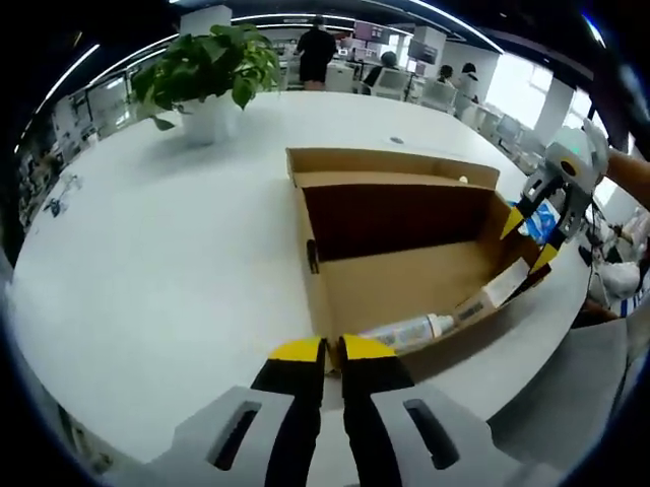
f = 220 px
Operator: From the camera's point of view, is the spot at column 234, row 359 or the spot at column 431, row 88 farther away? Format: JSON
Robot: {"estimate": "spot at column 431, row 88"}
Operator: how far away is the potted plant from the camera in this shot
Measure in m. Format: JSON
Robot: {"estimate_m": 0.266}
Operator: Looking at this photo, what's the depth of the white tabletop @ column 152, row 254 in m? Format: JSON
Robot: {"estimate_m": 0.220}
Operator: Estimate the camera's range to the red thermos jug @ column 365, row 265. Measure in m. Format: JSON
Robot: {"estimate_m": null}
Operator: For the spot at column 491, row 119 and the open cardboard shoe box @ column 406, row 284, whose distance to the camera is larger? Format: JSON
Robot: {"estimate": "spot at column 491, row 119"}
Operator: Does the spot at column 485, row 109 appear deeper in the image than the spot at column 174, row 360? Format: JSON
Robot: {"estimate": true}
